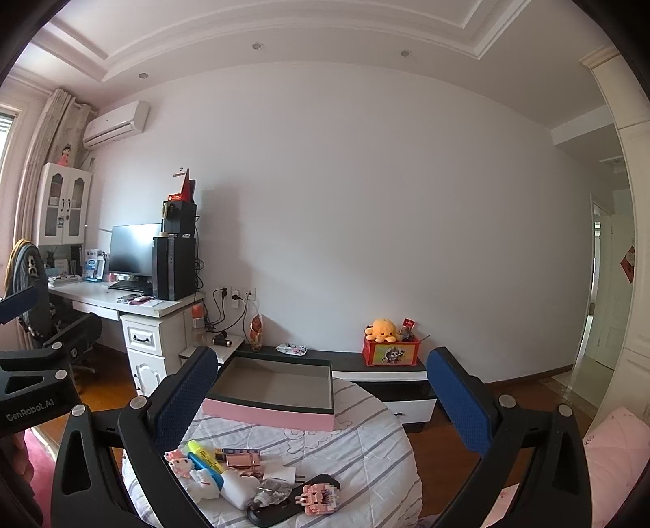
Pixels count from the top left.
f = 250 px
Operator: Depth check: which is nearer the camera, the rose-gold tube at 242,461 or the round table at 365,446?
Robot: the rose-gold tube
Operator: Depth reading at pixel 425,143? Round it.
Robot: approximately 1.5 meters
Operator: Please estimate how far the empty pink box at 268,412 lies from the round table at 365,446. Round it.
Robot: approximately 0.2 meters
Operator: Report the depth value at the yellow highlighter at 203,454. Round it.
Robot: approximately 0.3 meters
